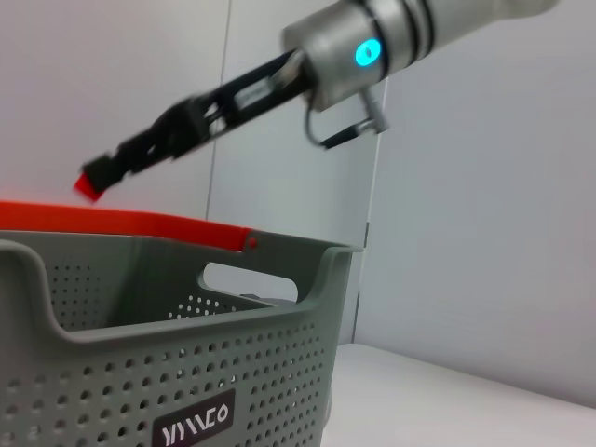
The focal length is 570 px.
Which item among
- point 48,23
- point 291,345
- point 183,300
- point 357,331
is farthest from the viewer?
point 357,331

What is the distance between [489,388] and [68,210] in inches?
24.01

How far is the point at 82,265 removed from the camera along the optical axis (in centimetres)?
50.4

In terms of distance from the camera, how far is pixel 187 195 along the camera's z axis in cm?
61.6

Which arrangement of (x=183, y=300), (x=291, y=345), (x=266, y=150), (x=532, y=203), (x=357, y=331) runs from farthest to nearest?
1. (x=357, y=331)
2. (x=532, y=203)
3. (x=266, y=150)
4. (x=183, y=300)
5. (x=291, y=345)

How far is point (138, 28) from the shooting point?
1.748 feet

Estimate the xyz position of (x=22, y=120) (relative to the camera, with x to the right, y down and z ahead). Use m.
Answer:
(-0.216, -0.085, 0.459)

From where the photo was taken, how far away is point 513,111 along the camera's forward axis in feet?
2.787

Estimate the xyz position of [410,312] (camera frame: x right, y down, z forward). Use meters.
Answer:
(0.192, 0.140, 0.927)

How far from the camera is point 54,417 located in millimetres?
227

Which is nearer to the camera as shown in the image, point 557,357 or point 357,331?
point 557,357

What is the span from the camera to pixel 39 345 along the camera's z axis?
0.707 ft

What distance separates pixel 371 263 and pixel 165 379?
72.1 cm

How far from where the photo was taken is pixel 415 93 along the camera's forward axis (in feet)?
3.047

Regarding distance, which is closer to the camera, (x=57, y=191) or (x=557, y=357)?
(x=57, y=191)

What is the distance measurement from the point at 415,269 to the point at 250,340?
64.4 cm

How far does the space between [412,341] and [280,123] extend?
429 mm

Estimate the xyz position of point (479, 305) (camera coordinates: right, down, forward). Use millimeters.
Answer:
(285, 121, 871)

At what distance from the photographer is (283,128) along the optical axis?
0.735 metres

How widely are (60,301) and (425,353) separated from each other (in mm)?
605

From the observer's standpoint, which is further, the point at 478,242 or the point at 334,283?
the point at 478,242

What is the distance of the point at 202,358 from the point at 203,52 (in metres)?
0.406

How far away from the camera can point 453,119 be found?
0.897m
